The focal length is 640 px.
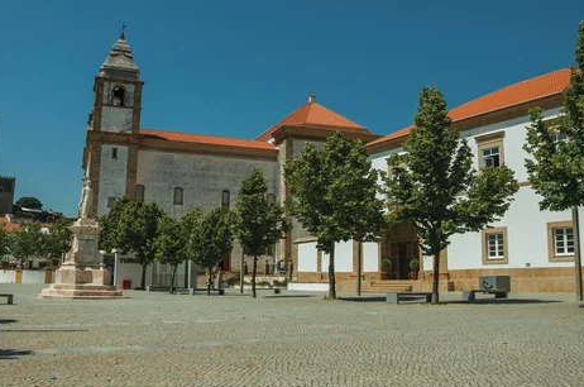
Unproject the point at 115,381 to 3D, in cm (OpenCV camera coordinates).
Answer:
(-212, 225, 774)

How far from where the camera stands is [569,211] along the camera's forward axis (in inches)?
1251

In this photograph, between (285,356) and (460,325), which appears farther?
(460,325)

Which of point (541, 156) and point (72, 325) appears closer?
point (72, 325)

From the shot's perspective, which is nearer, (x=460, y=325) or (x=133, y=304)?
(x=460, y=325)

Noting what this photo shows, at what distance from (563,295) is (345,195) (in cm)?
1090

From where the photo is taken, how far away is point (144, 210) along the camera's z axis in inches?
1983

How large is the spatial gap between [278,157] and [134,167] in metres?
15.7

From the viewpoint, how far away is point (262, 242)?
110 feet

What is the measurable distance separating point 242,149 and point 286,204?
3851cm

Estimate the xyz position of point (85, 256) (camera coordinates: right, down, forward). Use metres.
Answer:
(-10.59, 3.20, 32.76)

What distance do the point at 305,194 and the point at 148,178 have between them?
3800cm

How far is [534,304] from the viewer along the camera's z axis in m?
23.7

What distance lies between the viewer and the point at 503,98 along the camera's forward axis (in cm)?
3877

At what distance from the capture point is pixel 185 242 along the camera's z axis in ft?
141

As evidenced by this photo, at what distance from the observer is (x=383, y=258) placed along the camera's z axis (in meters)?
43.5

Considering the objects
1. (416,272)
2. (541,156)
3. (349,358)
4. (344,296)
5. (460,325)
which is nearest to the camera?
(349,358)

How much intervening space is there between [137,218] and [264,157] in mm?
22922

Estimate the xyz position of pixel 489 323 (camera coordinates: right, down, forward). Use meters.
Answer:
(4.83, 3.16, 15.85)

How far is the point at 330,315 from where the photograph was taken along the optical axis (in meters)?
19.1

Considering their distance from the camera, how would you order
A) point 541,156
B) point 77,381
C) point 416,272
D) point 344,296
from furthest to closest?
point 416,272
point 344,296
point 541,156
point 77,381

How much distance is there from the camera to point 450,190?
82.6 feet

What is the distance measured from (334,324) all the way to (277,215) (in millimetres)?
18087
